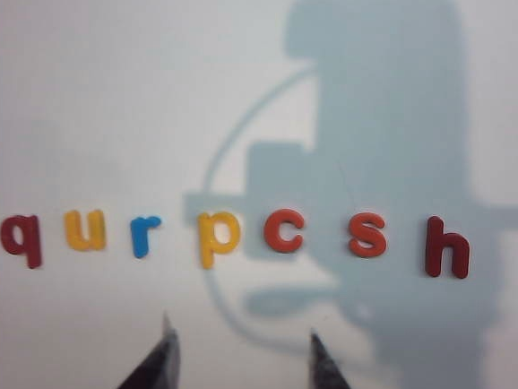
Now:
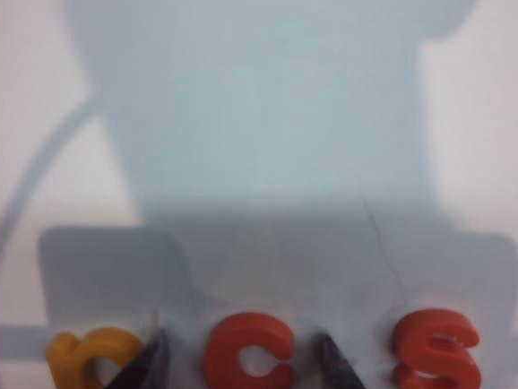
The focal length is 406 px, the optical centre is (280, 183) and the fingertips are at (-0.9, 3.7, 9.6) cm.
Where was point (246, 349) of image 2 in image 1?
[283, 224]
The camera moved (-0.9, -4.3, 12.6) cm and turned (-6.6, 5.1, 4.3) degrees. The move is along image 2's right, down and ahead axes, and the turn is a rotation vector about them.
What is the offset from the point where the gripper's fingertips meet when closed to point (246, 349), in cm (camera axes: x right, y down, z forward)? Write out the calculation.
In image 1: (283, 224)
Lens distortion: small
With the camera's turn undone = (283, 224) rotated by (6.6, -5.1, -4.3) degrees = (248, 178)
Shift in y = 178 - 349 = -171 px
Pixels from centre = 178 - 183 = -5 px
Depth = (focal length · move down - pixels from centre · move ahead) / shift = (406 · (-4.3) - (-5) · 12.6) / (-171) = (-1745.8 - (-63)) / (-171) = -1682.8 / (-171) = 9.8 cm
Right of the camera = (x - centre x) · depth / focal length = (246 - 280) · 9.8 / 406 = -0.8 cm
Down from the camera = (y - centre y) · depth / focal length = (349 - 183) · 9.8 / 406 = 4.0 cm
From the fingertips = (right, down, depth) - fingertips = (-0.8, 4.0, 9.8) - (-0.9, 3.7, 9.6) = (0.1, 0.3, 0.2) cm
Between the fingers? yes
